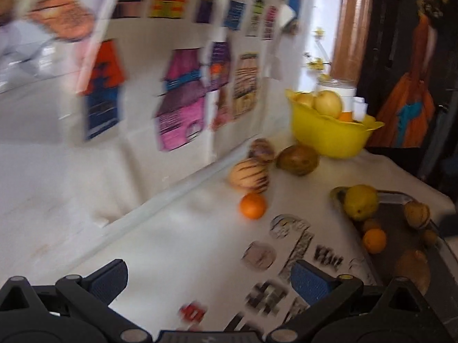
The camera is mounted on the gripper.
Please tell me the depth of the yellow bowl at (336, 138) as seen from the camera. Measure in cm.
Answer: 43.5 centimeters
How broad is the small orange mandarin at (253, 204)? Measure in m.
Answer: 0.034 meters
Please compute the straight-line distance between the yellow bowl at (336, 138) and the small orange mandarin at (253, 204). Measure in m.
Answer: 0.257 meters
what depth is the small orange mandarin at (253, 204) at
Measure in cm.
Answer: 30.8 centimeters
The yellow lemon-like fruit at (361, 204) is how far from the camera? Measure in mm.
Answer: 303 millimeters
